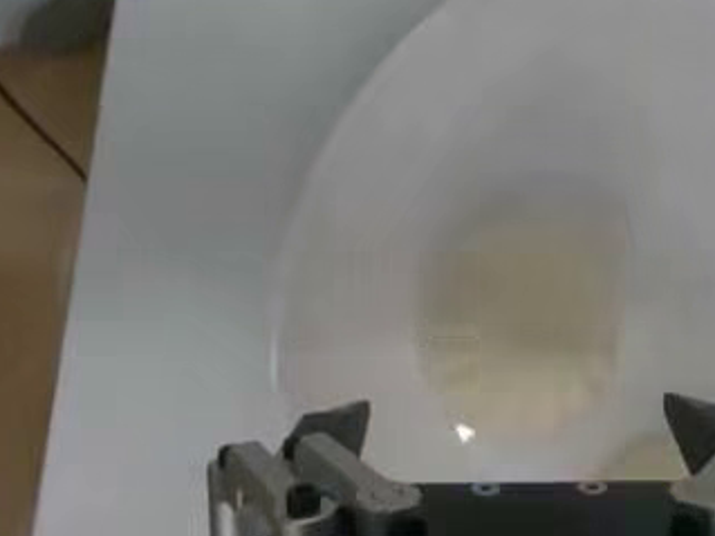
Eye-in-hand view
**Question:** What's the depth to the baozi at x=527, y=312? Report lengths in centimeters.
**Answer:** 29.0 centimeters

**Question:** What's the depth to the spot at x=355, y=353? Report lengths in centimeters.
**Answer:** 28.6 centimeters

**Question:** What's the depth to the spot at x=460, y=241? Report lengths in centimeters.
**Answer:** 28.5 centimeters

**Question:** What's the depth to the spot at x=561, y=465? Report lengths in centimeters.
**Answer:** 29.8 centimeters

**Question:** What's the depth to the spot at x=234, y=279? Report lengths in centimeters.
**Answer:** 28.9 centimeters

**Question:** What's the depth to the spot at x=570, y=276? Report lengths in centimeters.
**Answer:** 28.9 centimeters

